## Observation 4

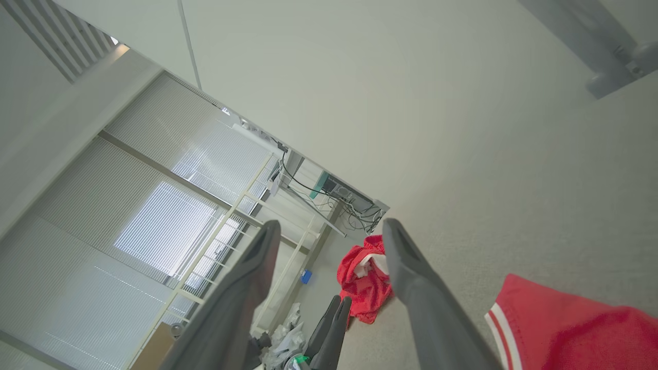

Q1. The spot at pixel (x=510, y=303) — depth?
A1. approx. 24.4 cm

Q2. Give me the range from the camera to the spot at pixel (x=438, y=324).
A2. approx. 6.3 cm

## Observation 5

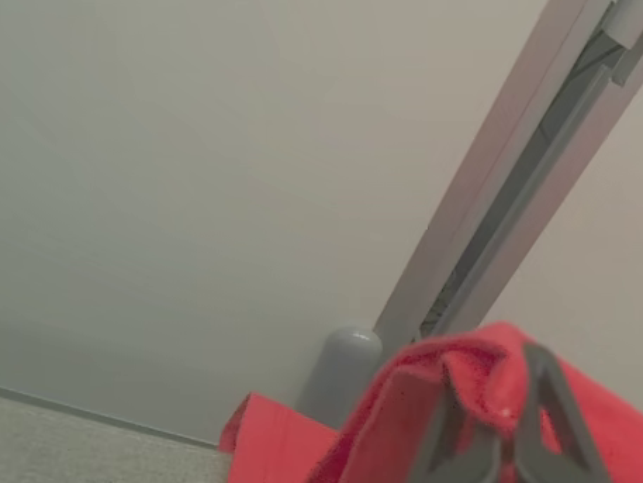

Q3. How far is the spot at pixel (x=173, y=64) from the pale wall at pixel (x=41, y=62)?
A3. approx. 6.4 cm

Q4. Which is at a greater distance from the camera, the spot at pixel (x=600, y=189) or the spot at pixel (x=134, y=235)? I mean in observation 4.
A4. the spot at pixel (x=134, y=235)

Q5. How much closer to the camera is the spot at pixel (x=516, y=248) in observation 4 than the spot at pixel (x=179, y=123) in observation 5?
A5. 13.2 cm

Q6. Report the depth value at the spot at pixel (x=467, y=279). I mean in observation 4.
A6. approx. 31.6 cm

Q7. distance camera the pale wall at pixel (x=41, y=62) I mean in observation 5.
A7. approx. 40.0 cm

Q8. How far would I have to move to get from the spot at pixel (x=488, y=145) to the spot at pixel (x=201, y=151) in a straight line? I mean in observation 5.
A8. approx. 16.0 cm

